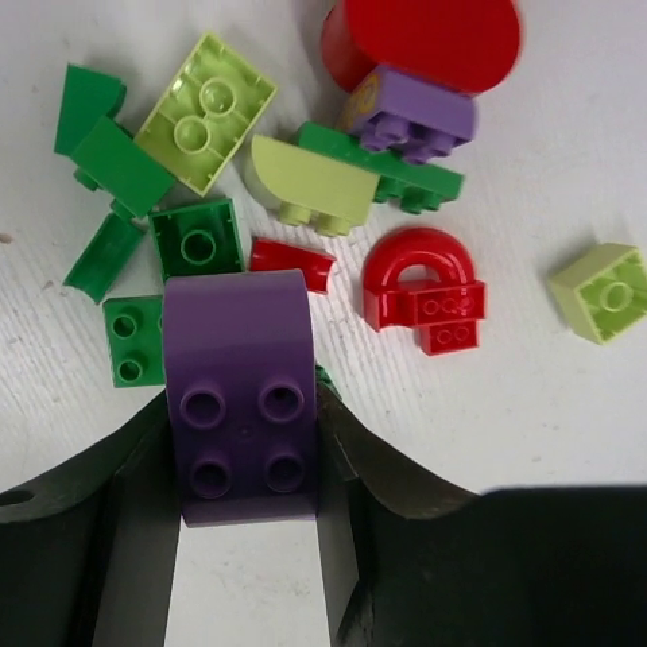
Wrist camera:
Q1. Exchanging the purple brick at <237, 349> with the green brick at <134, 320>, does the green brick at <134, 320> travel toward the image's right or left side?
A1. Right.

Q2. Once the photo is flipped left to right, which side of the frame holds the green brick at <134, 320>, left or right?
A2. Right.

Q3. A shout from the camera bounces off each object. Which of the green brick at <134, 320> or the purple brick at <237, 349> sends its echo back quicker?
A3. The purple brick.

Q4. Poking the purple brick at <237, 349> so it drifts toward the lime square brick at <604, 293>: right or left side, as the camera sees it?
A4. Left.

Q5. For someone standing behind the camera and facing the same way, is the lime square brick at <604, 293> to their right or left of the small red two-stud plastic brick at <271, 255>?
A5. Right.

